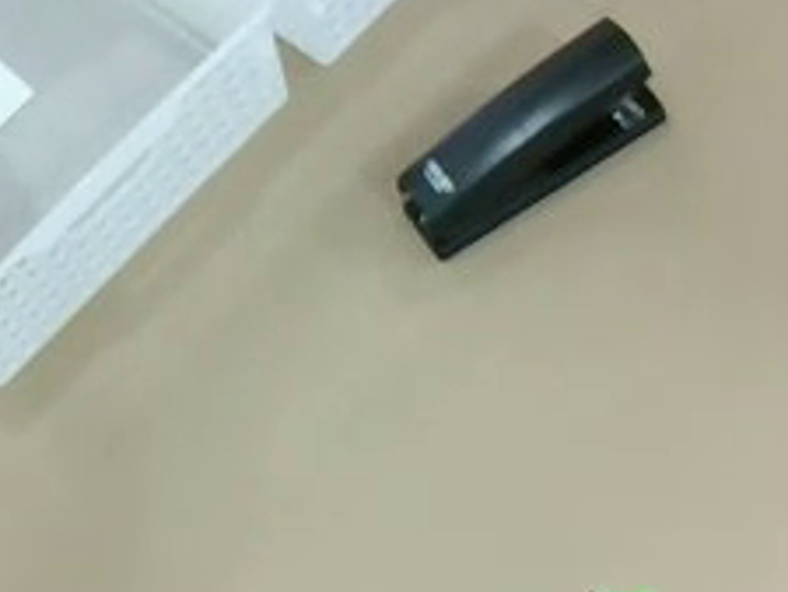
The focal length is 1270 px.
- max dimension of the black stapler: 11 centimeters
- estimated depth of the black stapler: 49 centimeters
